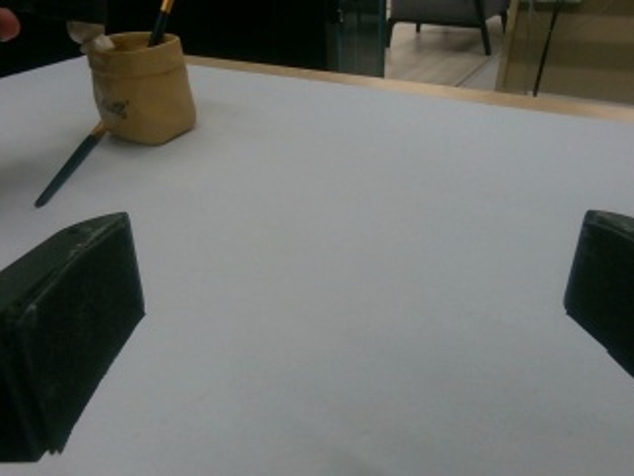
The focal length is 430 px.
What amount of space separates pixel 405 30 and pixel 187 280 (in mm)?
4181

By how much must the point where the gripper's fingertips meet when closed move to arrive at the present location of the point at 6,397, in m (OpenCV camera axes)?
(-0.050, 0.014, -0.056)

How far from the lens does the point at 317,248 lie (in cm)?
24.3

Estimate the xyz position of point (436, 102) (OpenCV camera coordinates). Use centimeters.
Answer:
(11.8, -13.3, 42.0)

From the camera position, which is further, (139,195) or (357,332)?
(139,195)

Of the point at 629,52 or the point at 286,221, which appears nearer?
the point at 286,221

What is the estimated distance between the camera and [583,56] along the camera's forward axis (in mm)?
1300

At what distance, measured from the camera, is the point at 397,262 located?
229 millimetres

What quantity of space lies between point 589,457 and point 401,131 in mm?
279

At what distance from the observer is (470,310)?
0.198 metres

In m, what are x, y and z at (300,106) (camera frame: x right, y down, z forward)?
(-0.017, -0.132, 0.432)

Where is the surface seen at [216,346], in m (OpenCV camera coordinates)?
(-0.044, 0.048, 0.192)

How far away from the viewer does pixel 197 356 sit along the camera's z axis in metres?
0.188

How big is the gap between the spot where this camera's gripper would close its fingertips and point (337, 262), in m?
0.120

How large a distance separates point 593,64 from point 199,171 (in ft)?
4.703

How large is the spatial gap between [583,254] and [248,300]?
0.519ft

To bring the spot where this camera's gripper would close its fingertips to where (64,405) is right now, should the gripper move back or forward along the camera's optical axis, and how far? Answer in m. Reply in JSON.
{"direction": "back", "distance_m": 0.048}

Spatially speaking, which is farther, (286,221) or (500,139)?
(500,139)

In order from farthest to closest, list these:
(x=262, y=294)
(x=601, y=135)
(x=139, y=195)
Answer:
(x=601, y=135) > (x=139, y=195) > (x=262, y=294)

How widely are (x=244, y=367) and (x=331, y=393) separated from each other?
39mm

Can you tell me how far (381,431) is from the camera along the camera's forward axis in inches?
6.06

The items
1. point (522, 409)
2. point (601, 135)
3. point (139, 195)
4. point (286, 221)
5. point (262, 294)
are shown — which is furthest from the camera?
point (601, 135)

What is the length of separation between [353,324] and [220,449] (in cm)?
7.6

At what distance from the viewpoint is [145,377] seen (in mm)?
180

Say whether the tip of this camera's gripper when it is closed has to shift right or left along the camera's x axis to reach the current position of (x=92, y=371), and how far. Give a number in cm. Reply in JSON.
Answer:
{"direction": "left", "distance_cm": 4.7}

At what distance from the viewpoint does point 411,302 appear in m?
0.205

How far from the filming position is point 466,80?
2617 mm
